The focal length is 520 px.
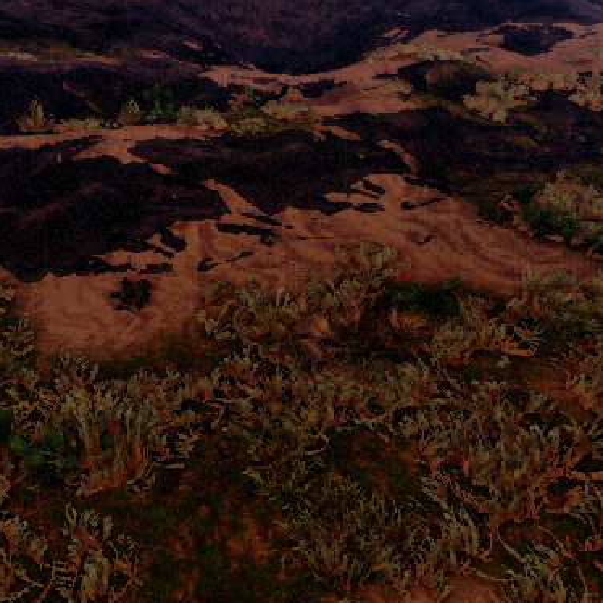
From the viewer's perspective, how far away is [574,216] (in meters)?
6.95

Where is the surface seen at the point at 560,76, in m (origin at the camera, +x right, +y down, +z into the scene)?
(4.91, -4.39, 10.41)

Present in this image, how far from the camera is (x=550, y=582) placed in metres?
2.52

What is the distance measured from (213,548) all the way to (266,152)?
566 cm

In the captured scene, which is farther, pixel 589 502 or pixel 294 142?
pixel 294 142

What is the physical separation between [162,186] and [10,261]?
2.00 metres

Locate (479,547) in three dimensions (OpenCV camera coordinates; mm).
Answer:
(806, 1137, 2685)

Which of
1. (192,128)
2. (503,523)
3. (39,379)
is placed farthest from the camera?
(192,128)

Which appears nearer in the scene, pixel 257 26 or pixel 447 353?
pixel 447 353

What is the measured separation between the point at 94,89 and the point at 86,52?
5.52 feet

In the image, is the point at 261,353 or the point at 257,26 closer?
the point at 261,353

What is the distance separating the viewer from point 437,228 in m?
6.65

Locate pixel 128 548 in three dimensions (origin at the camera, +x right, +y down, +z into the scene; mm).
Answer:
(-888, 1236, 2620)

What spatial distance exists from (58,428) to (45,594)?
3.76ft

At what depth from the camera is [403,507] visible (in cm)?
291

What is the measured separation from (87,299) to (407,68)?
8.28m

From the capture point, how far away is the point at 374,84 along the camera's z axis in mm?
9853

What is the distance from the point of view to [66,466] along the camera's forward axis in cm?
277

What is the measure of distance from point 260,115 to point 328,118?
109 cm

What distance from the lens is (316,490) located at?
300 cm

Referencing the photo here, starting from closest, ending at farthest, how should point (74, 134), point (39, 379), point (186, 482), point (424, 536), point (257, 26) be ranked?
point (424, 536) → point (186, 482) → point (39, 379) → point (74, 134) → point (257, 26)

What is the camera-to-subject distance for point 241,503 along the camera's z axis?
2.93 m

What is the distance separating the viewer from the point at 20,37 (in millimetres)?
9191
